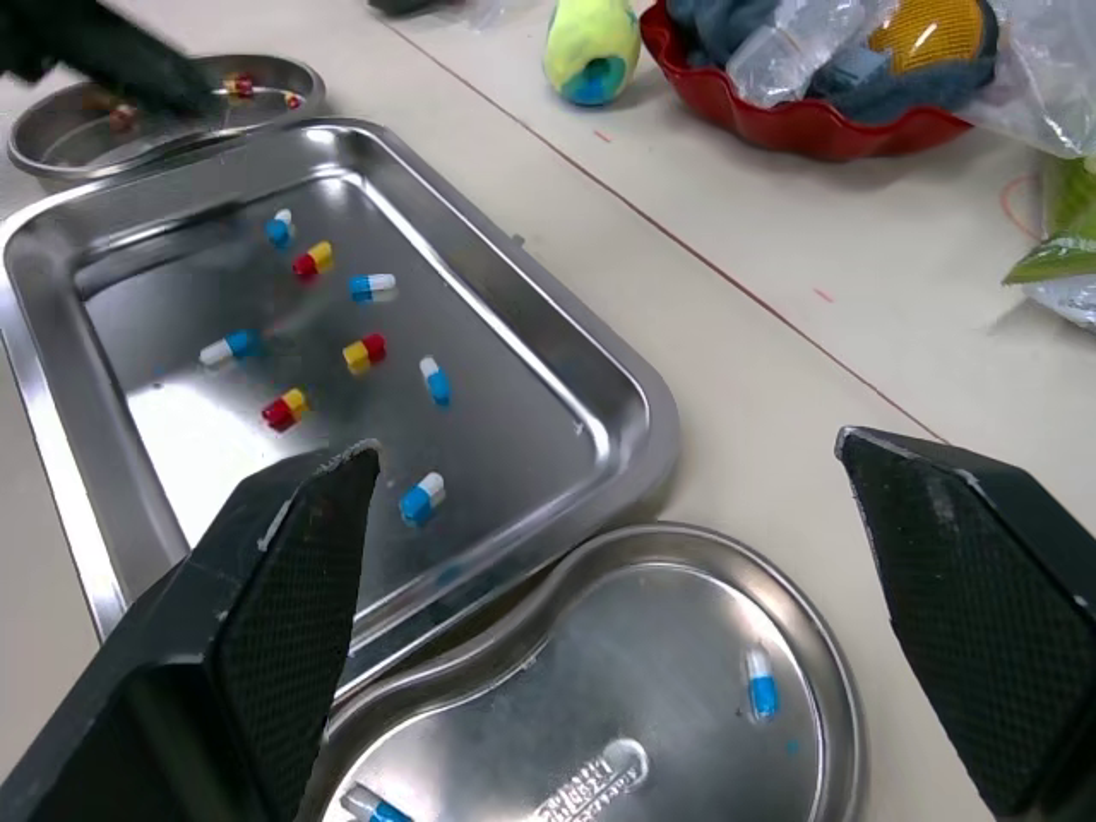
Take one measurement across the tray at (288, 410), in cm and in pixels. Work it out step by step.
True size ≈ 21.2 cm
Endpoints: (52, 487), (590, 312)
Apparent size = √((590 − 52)² + (487 − 312)²) = 566 px
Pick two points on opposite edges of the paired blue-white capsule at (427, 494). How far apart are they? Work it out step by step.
True size ≈ 2.2 cm
Endpoints: (403, 519), (443, 479)
Apparent size = √((443 − 403)² + (519 − 479)²) = 57 px
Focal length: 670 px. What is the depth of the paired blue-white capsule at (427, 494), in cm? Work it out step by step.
Distance from the camera = focal length × true size / apparent size = 670 × 2.2 / 57 = 25.9 cm
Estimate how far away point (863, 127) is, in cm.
35.7
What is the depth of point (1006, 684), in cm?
6.7
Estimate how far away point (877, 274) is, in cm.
34.3
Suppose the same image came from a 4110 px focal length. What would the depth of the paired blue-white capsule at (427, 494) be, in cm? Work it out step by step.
Distance from the camera = focal length × true size / apparent size = 4110 × 2.2 / 57 = 158.6 cm
